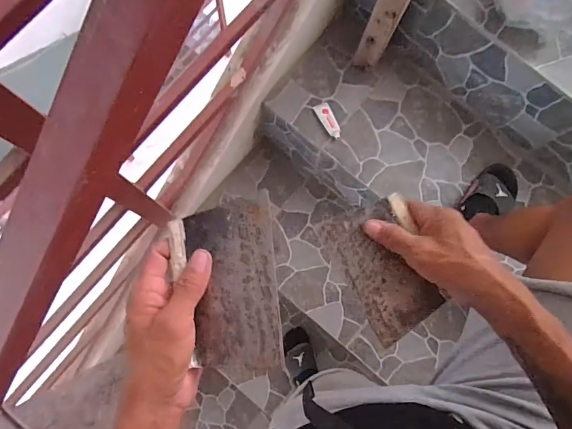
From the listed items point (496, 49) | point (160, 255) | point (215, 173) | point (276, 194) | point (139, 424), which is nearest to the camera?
point (139, 424)

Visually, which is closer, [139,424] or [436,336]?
[139,424]

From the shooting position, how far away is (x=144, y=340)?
0.280 m

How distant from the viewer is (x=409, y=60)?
95.2 cm

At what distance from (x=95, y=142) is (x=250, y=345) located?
0.198 meters

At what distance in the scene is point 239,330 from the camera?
0.303 metres

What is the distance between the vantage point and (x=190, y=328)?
0.297 meters

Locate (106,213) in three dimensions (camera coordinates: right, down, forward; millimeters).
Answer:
(-358, -1, 799)

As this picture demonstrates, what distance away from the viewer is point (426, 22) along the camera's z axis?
2.794 feet

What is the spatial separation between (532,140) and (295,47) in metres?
0.575

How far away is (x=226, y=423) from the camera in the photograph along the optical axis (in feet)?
4.523

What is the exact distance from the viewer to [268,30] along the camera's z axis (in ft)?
2.811

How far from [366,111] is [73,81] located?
755 mm

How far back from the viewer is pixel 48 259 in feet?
1.205

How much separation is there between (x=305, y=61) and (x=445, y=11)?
32.3 cm

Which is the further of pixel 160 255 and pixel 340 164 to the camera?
pixel 340 164

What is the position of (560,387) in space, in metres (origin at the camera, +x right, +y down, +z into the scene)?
(0.220, 0.139, 0.305)

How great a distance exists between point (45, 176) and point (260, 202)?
0.184 m

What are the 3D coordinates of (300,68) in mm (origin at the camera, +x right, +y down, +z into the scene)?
(37, -352, 972)

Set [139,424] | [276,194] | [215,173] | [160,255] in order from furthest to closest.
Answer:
[276,194] > [215,173] > [160,255] > [139,424]

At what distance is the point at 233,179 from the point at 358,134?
380 millimetres

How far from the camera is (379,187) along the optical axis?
0.924 metres

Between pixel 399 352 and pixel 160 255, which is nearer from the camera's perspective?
pixel 160 255
